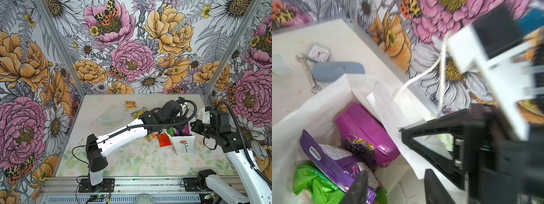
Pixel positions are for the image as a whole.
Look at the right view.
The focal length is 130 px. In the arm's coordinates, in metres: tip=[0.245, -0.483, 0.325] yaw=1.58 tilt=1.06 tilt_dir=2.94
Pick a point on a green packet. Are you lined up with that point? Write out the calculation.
Green packet: pixel (315, 189)
Where the gripper would land if it went straight down: (353, 187)
Gap right in the picture ≈ -0.066 m
Gap up in the picture ≈ -0.003 m
Picture right, in the arm's axes = (cos(yaw), sin(yaw)) = (cos(1.58), sin(1.58)) = (-0.009, 1.000)
Picture up, in the arm's axes = (-sin(yaw), cos(yaw)) = (-1.000, -0.009)
Move = gap right × picture right + gap up × picture up = -0.066 × (-0.009, 1.000) + (-0.003) × (-1.000, -0.009) = (0.004, -0.066) m
Goal = tip + move = (0.245, -0.483) + (0.004, -0.066) = (0.249, -0.549) m
Length of the move = √(0.004² + (-0.066)²) = 0.066 m
Lined up (within 0.02 m)? 0.066 ≥ 0.02, so no
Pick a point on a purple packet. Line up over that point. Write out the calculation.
Purple packet: pixel (335, 162)
Where the gripper would land if it went straight down: (353, 187)
Gap right in the picture ≈ -0.047 m
Gap up in the picture ≈ 0.026 m
Picture right, in the arm's axes = (cos(yaw), sin(yaw)) = (cos(1.58), sin(1.58)) = (-0.009, 1.000)
Picture up, in the arm's axes = (-sin(yaw), cos(yaw)) = (-1.000, -0.009)
Move = gap right × picture right + gap up × picture up = -0.047 × (-0.009, 1.000) + 0.026 × (-1.000, -0.009) = (-0.026, -0.047) m
Goal = tip + move = (0.245, -0.483) + (-0.026, -0.047) = (0.219, -0.530) m
Length of the move = √((-0.026)² + (-0.047)²) = 0.054 m
Lined up to begin with (within 0.02 m)? 0.054 ≥ 0.02, so no
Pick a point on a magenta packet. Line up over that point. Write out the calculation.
Magenta packet: pixel (364, 132)
Where the gripper would land if it went straight down: (353, 187)
Gap right in the picture ≈ -0.009 m, ignoring height (the point only appears right of the landing spot because of the viewpoint)
Gap up in the picture ≈ 0.082 m
Picture right, in the arm's axes = (cos(yaw), sin(yaw)) = (cos(1.58), sin(1.58)) = (-0.009, 1.000)
Picture up, in the arm's axes = (-sin(yaw), cos(yaw)) = (-1.000, -0.009)
Move = gap right × picture right + gap up × picture up = -0.009 × (-0.009, 1.000) + 0.082 × (-1.000, -0.009) = (-0.082, -0.010) m
Goal = tip + move = (0.245, -0.483) + (-0.082, -0.010) = (0.163, -0.493) m
Length of the move = √((-0.082)² + (-0.010)²) = 0.083 m
Lined up to begin with (within 0.02 m)? 0.083 ≥ 0.02, so no
